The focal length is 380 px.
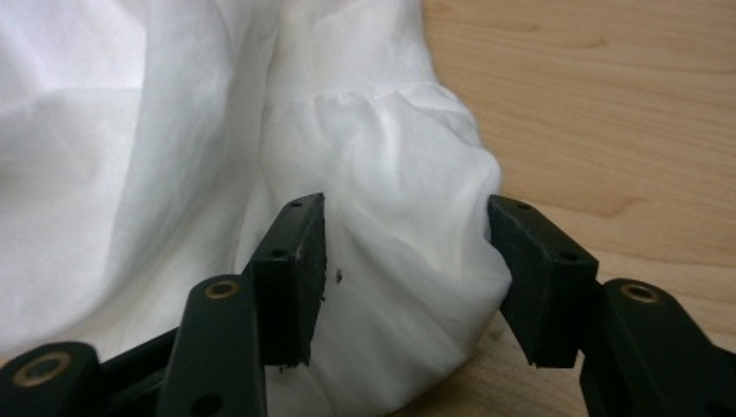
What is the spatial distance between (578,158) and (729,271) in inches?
2.38

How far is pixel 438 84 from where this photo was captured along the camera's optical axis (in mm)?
162

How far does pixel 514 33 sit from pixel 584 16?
44mm

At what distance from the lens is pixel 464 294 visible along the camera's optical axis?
0.291 ft

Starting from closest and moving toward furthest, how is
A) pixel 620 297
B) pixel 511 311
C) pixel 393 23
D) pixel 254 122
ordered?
pixel 620 297
pixel 511 311
pixel 254 122
pixel 393 23

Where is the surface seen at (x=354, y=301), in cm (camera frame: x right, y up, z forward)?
(-0.3, -2.3, 9.5)

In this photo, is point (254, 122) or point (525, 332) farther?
point (254, 122)

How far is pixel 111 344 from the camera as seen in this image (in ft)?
0.29

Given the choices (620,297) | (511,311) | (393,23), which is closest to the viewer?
(620,297)

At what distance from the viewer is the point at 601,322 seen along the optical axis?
0.07 meters

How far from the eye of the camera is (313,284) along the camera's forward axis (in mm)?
83

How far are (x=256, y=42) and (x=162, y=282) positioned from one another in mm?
96

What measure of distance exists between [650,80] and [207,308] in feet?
0.69

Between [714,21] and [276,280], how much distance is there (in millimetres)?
264

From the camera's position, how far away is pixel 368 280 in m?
0.10

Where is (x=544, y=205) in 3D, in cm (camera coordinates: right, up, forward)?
(6.6, 0.1, 13.9)

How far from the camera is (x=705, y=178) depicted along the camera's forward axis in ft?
0.48

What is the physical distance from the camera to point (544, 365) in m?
0.08

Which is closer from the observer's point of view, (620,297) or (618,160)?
(620,297)

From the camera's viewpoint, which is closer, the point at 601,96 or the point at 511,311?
the point at 511,311

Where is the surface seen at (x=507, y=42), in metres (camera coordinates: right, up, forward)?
(0.072, 0.085, 0.190)

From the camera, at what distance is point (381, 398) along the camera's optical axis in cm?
8.6
